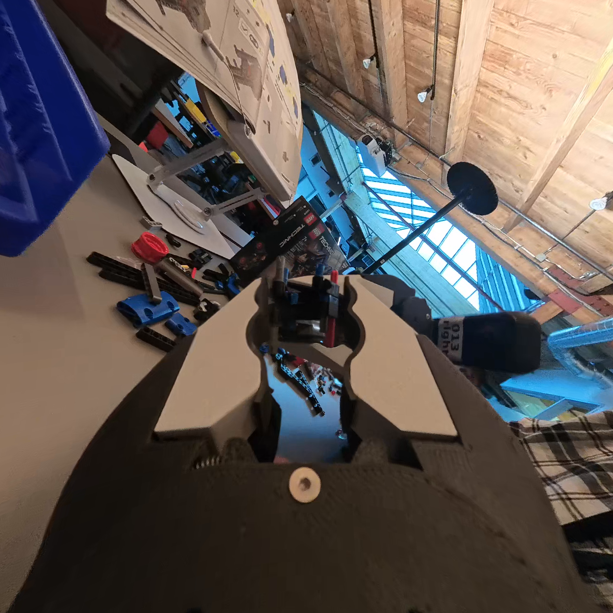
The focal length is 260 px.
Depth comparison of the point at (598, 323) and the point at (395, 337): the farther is the point at (598, 323).
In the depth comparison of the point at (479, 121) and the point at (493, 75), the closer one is the point at (493, 75).
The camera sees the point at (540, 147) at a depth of 2.85 meters.
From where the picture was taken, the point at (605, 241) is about 2.98 meters away.
